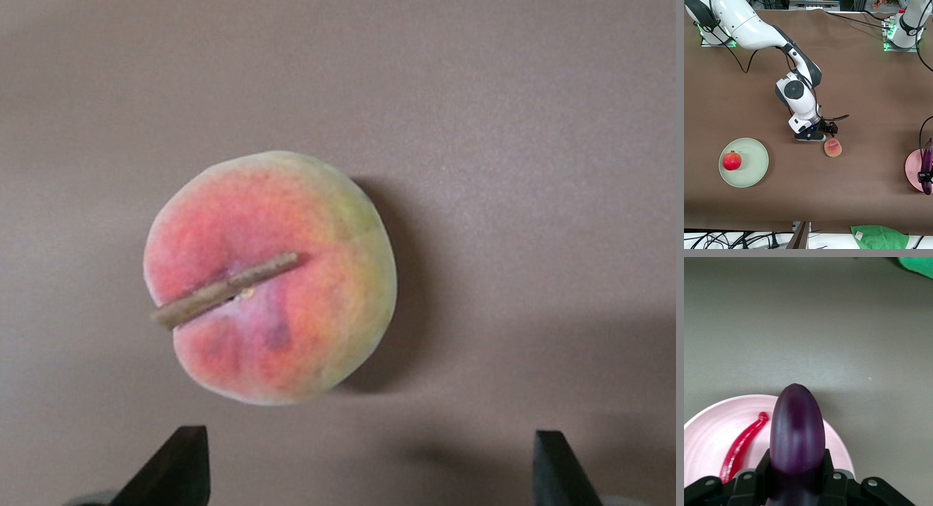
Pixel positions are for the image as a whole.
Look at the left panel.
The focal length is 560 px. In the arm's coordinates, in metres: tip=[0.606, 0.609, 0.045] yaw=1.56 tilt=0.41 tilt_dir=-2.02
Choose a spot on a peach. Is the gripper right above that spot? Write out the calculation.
Peach: pixel (273, 278)
Where the gripper would land: (428, 405)
Gap right in the picture: about -0.023 m
Gap up in the picture: about 0.049 m
Picture right, in the arm's axes = (cos(yaw), sin(yaw)) = (cos(1.56), sin(1.56)) = (0.011, 1.000)
Picture up, in the arm's axes = (-sin(yaw), cos(yaw)) = (-1.000, 0.011)
Move = gap right * picture right + gap up * picture up = -0.023 * (0.011, 1.000) + 0.049 * (-1.000, 0.011) = (-0.049, -0.022) m
Goal = tip + move = (0.606, 0.609) + (-0.049, -0.022) = (0.557, 0.587) m
Length of the move = sqrt((-0.049)^2 + (-0.022)^2) = 0.054 m
Lined up (within 0.02 m)? 0.054 >= 0.02, so no
